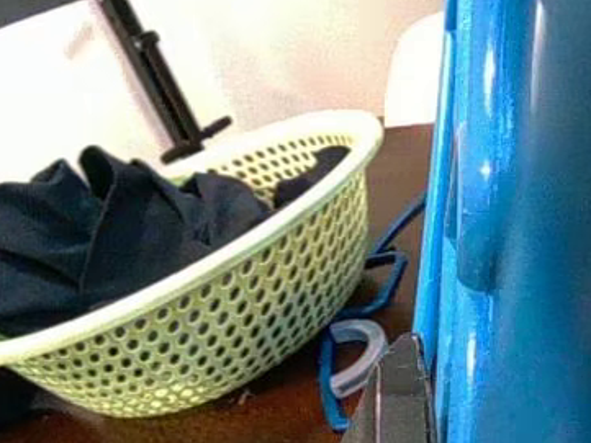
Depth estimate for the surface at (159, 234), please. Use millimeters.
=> 520 millimeters
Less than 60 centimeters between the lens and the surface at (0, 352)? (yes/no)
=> Yes
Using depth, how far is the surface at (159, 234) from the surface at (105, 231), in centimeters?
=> 3.9 centimeters
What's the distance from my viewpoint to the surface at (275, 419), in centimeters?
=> 34.9 centimeters
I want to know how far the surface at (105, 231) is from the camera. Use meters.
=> 0.501 meters
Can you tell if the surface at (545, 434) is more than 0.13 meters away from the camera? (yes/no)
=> No
